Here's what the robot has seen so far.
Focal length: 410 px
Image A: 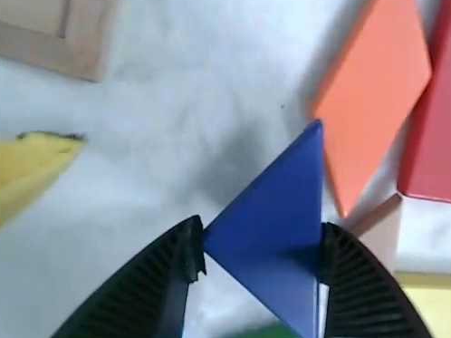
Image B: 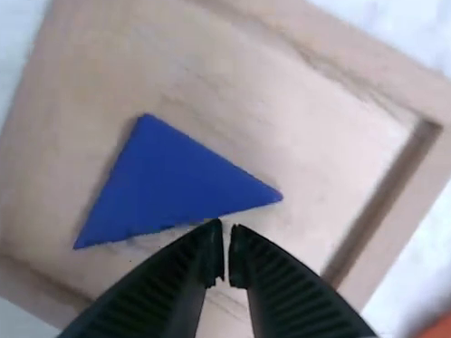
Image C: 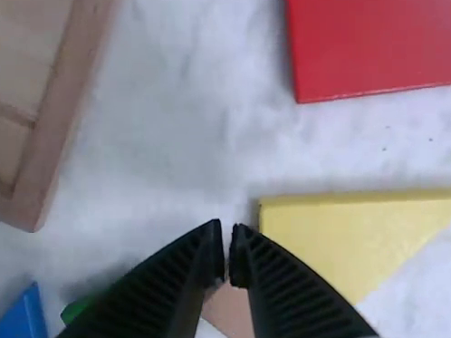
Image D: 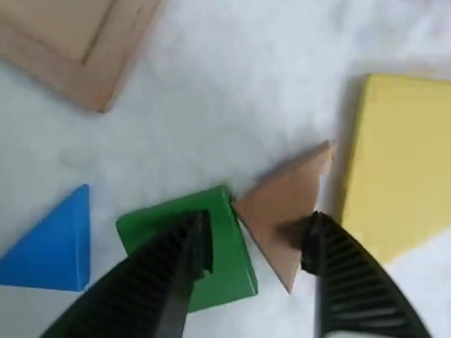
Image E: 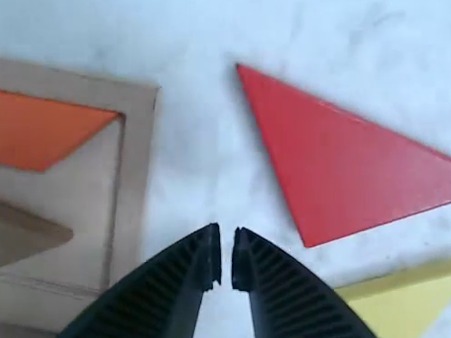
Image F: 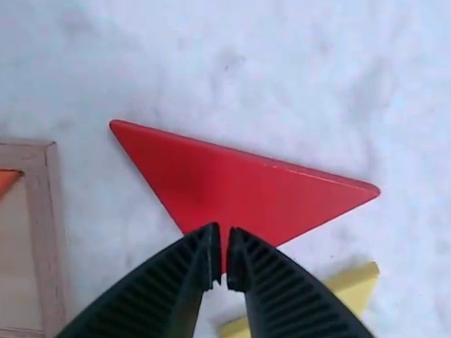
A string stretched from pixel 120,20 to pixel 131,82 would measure 2.0 cm.
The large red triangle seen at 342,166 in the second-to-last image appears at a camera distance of 13.0 cm.
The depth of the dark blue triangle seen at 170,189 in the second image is 12.4 cm.
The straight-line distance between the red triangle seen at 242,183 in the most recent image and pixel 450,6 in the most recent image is 8.4 cm.
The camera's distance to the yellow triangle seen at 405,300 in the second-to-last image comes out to 14.6 cm.
